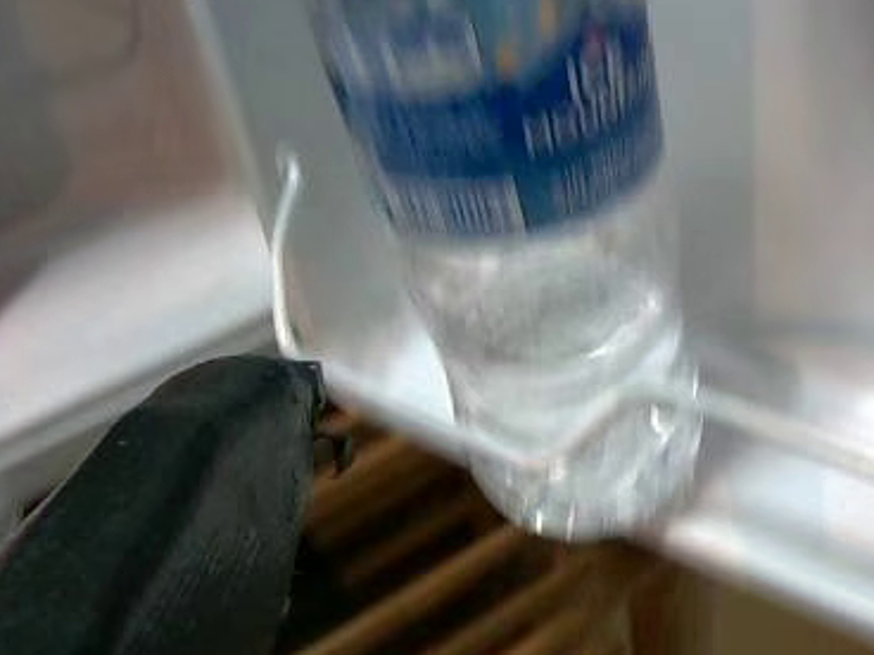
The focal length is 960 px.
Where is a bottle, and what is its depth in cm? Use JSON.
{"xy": [433, 17], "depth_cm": 16.0}
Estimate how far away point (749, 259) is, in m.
0.26
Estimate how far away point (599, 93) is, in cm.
17.5
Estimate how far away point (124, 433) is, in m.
0.07
